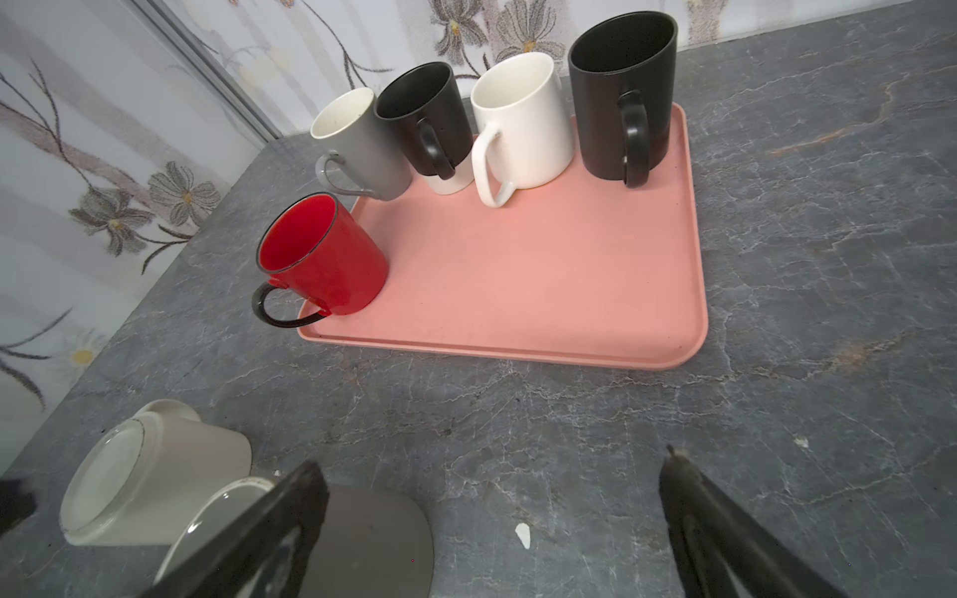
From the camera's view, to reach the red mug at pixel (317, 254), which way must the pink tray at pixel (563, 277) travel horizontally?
left
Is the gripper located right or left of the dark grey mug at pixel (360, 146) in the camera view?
right
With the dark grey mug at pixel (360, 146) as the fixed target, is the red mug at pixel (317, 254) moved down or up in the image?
up
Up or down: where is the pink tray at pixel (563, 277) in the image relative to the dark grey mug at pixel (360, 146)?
down
